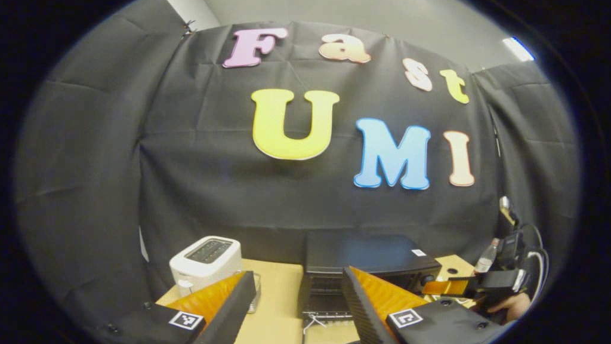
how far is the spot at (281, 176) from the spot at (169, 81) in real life About 79.0cm.
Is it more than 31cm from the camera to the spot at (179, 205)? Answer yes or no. Yes.
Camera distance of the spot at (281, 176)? About 72.5cm.
